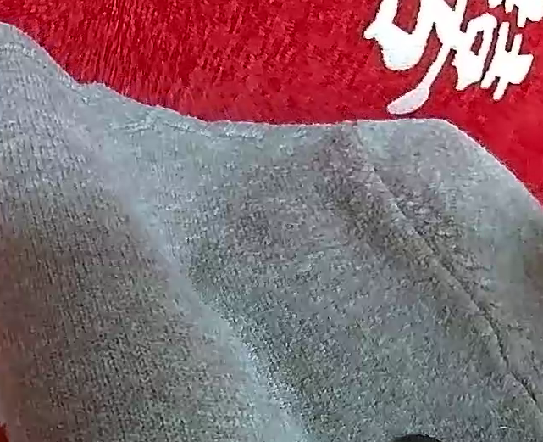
Between the spot at 524,79 and the spot at 512,393, the lens is nearest to the spot at 512,393.
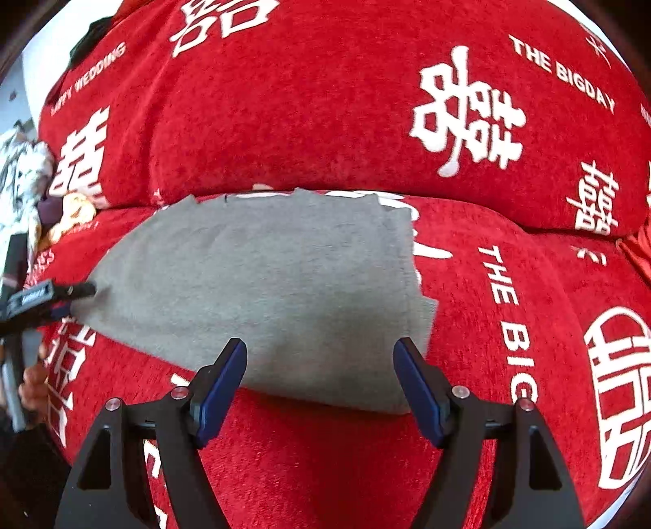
Between the spot at 339,398 and the spot at 477,337, the lens is nearest to the spot at 339,398.
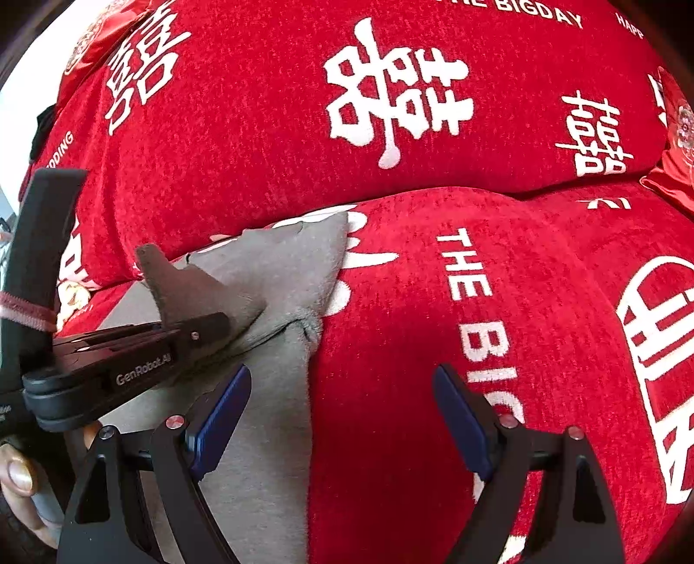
Between the spot at 313,343 and the spot at 233,287, the lens is nearest to the spot at 313,343.
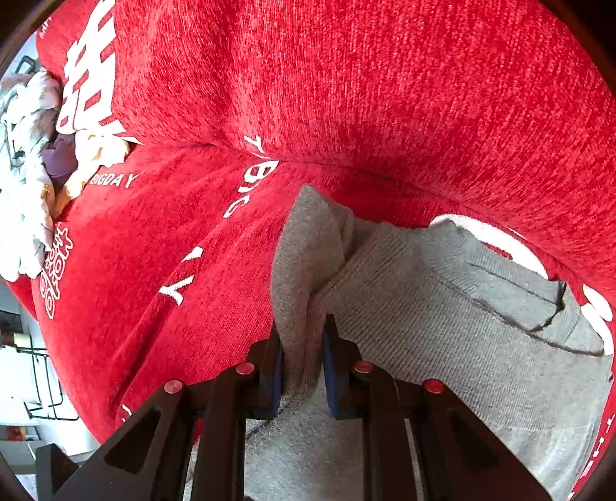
Between the spot at 207,129 and the spot at 150,164, the lens is nearest to the spot at 207,129.
